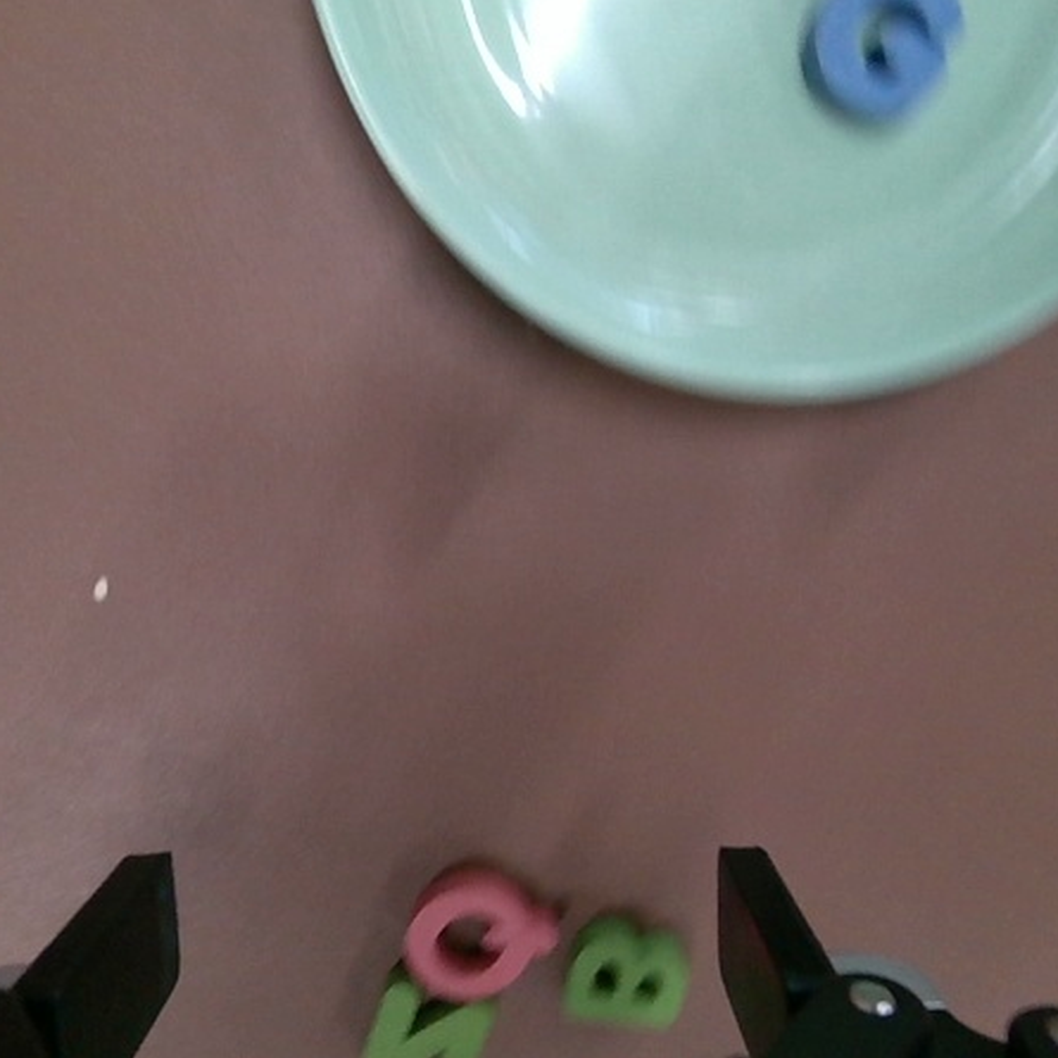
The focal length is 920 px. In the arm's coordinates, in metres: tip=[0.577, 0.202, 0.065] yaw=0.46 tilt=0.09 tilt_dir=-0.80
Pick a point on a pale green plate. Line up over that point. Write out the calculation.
Pale green plate: at (605, 129)
Spot straight below the gripper: (453, 712)
Error right in the picture ≈ 0.038 m
Error up in the picture ≈ 0.137 m
Picture right, in the arm's axes = (cos(yaw), sin(yaw)) = (cos(0.46), sin(0.46)) = (0.896, 0.444)
Picture up, in the arm's axes = (-sin(yaw), cos(yaw)) = (-0.444, 0.896)
Move = error right × picture right + error up × picture up = 0.038 × (0.896, 0.444) + 0.137 × (-0.444, 0.896) = (-0.027, 0.140) m
Goal = tip + move = (0.577, 0.202) + (-0.027, 0.140) = (0.550, 0.342) m
Distance to move = √((-0.027)² + 0.140²) = 0.143 m
Lined up before the move (within 0.02 m)? 0.143 ≥ 0.02, so no
